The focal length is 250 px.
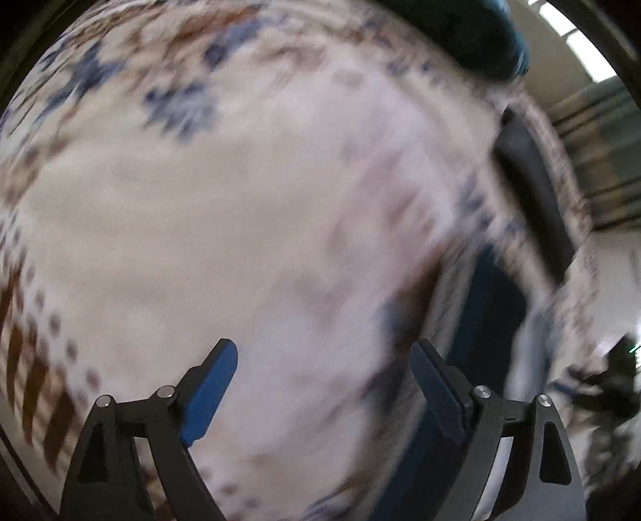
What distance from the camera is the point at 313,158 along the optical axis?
16.9cm

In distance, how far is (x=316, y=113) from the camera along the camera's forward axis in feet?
0.587

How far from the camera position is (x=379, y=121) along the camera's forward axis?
20.5 centimetres

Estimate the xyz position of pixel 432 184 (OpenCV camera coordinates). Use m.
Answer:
(0.108, -0.086, 0.216)

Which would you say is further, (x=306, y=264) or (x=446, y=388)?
(x=306, y=264)

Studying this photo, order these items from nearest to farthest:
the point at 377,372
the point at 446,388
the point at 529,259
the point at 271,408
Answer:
1. the point at 446,388
2. the point at 271,408
3. the point at 377,372
4. the point at 529,259

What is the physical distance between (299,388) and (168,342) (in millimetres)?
86

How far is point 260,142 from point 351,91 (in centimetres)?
12.5

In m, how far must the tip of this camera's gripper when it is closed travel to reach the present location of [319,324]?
0.024

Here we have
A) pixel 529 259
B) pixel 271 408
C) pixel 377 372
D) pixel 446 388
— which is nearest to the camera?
pixel 446 388

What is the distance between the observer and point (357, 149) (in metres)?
0.187

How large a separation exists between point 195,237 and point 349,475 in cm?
20.5

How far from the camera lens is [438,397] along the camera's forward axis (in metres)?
0.077

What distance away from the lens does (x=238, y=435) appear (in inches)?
4.87

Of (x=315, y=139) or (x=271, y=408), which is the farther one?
(x=315, y=139)

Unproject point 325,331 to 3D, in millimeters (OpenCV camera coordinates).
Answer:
(1, 38, 156)

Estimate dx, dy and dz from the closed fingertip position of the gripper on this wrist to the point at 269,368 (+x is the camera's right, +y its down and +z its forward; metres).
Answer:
(-0.033, 0.024, 0.009)

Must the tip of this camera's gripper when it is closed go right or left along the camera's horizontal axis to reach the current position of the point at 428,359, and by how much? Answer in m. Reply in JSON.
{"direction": "right", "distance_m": 0.044}

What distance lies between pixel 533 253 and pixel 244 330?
1.388 feet

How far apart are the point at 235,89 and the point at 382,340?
234 mm

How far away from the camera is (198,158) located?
0.446 ft

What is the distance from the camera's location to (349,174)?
0.582ft

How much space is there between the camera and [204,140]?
0.457 feet

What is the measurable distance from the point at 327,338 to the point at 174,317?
3.82 inches

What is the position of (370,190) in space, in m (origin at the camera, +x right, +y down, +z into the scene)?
(0.037, -0.065, 0.184)

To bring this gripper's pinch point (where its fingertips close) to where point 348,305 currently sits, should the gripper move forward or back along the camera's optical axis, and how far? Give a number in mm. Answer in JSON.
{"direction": "forward", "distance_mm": 33}

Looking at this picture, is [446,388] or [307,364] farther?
[307,364]
